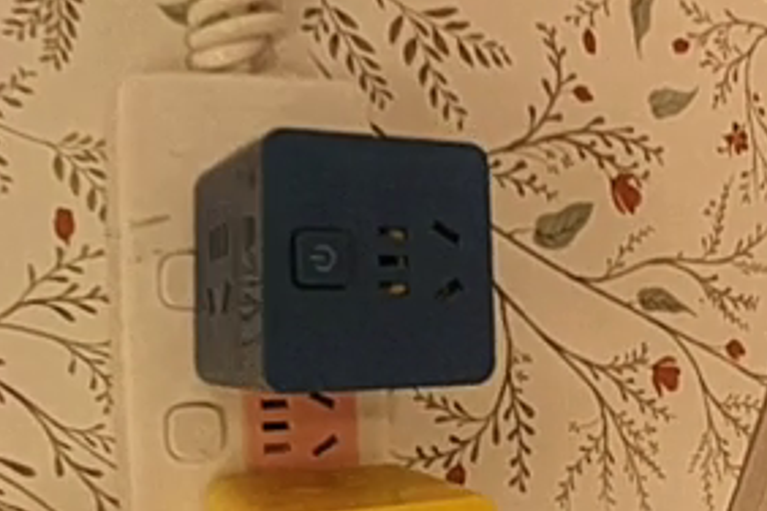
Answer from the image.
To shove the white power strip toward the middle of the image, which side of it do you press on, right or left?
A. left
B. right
A

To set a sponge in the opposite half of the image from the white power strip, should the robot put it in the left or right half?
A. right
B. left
A

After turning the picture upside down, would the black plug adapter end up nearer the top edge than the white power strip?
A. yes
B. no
A

